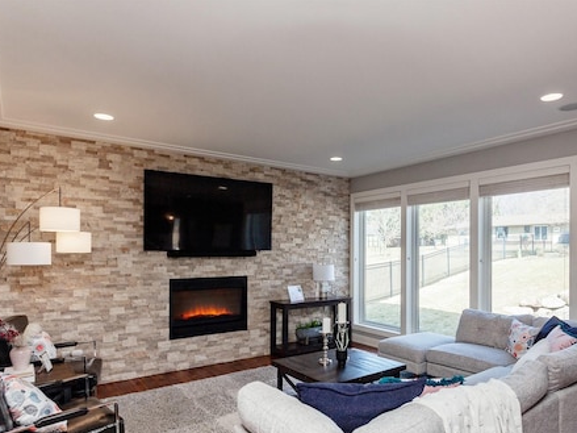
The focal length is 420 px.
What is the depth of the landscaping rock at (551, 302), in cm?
447.7
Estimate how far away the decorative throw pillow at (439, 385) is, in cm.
236.1
